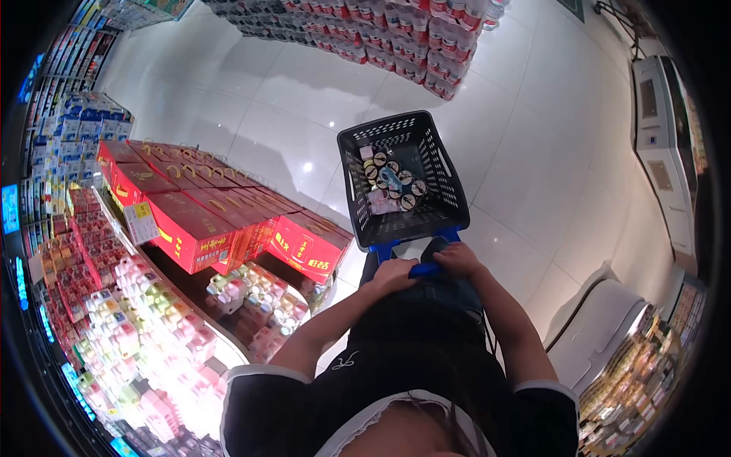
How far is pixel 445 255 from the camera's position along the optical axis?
1.649 ft

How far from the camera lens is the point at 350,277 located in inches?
56.94

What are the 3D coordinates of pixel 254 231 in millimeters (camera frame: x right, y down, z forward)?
(-398, 18, 874)

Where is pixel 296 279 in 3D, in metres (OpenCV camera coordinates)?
(-0.358, 0.319, 1.372)

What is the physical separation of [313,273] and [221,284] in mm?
443

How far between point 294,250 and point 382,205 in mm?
457

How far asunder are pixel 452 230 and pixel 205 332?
82.3 centimetres

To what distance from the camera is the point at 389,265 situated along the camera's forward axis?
53.2 cm

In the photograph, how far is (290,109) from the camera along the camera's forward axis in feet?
4.693

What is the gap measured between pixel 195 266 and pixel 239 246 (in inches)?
9.00

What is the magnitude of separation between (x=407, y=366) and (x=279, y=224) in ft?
2.824

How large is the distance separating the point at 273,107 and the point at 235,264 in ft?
3.627

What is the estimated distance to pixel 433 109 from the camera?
3.816 ft

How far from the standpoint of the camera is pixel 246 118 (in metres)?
1.377

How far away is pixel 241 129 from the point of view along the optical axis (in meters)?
1.461

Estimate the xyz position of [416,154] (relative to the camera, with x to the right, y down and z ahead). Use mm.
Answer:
(320, -382, 1165)

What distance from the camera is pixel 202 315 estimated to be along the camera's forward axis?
598 millimetres

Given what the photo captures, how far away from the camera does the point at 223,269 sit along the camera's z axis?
0.754 m
